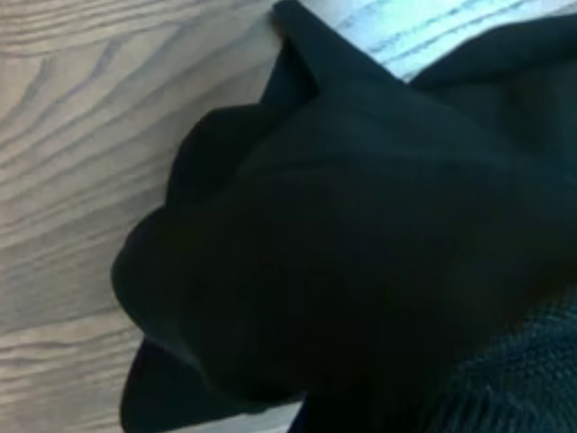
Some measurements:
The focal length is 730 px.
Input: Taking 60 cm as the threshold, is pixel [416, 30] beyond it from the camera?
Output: No
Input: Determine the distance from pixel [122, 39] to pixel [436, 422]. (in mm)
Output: approx 297 mm
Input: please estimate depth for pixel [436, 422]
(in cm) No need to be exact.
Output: 8 cm or so.
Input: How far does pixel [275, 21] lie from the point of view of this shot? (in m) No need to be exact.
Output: Roughly 0.33 m from the viewpoint.
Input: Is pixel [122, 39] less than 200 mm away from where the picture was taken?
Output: No
